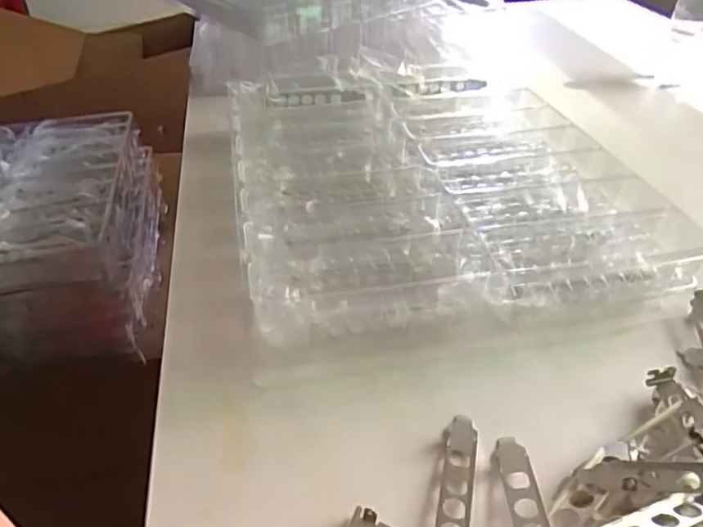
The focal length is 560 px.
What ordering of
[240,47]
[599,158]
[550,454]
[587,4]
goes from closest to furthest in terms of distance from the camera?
[550,454]
[599,158]
[240,47]
[587,4]

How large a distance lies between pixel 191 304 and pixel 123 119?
1.860ft

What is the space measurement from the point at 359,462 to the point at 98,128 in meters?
0.75

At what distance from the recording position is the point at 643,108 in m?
0.80

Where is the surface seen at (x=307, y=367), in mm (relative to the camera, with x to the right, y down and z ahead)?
(-32, 75, 402)

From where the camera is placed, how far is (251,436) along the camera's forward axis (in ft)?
1.17

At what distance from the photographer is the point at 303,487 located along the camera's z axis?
33.1cm

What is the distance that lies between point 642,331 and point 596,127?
1.413 feet

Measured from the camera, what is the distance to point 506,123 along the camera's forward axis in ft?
1.99

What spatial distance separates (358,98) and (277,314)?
0.32 metres

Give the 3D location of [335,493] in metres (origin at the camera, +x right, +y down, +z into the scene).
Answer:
(-0.009, 0.134, 0.328)

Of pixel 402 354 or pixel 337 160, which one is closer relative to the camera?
pixel 402 354

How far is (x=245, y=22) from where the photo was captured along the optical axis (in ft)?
2.32

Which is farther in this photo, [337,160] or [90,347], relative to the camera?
[90,347]

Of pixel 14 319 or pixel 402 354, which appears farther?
pixel 14 319

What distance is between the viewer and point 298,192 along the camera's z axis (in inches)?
21.39

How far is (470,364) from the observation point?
1.344 ft

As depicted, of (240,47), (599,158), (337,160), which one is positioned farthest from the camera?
(240,47)

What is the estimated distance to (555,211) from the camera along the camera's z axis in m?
0.50

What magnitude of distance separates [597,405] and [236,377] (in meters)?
0.25

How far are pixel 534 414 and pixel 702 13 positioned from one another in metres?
0.67

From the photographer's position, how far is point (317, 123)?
1.967 feet

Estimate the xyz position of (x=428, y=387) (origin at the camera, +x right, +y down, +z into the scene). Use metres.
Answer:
(0.054, 0.087, 0.396)
